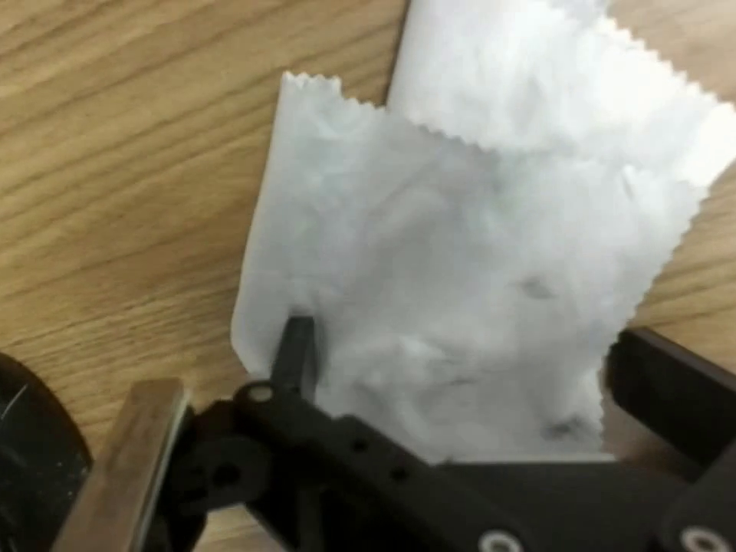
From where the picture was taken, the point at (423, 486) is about 8 centimeters away.
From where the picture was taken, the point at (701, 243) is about 15 centimeters away.
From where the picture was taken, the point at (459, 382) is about 15 centimeters away.
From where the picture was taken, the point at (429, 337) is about 15 centimeters away.
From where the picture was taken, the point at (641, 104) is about 14 centimeters away.
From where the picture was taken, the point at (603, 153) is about 14 centimeters away.
